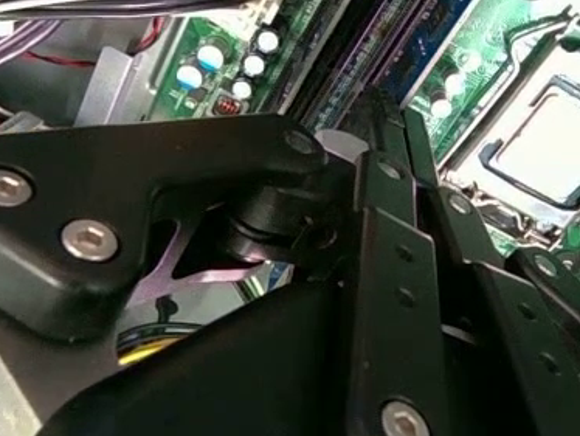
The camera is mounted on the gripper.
Operator: How far off is the surface at (244, 132) from the surface at (462, 95)? Measure in inches. A rough figure will do.
Robot: 4 inches
Operator: Which is the more distant of the surface at (427, 311) and the surface at (323, 213)?
Robot: the surface at (323, 213)
Operator: Out of the surface at (244, 132) and the surface at (462, 95), which is closer in?
Robot: the surface at (244, 132)
Operator: How far back from the lens is the surface at (132, 76)? Measure in inches. A rough figure will do.
Robot: 8 inches
Operator: Find the distance between the surface at (473, 422) and the camera. Measure in inches. A rough figure will do.
Robot: 3 inches
Operator: What's the camera's distance to the surface at (303, 222)? Measure in inches. A rough figure will do.
Robot: 5 inches
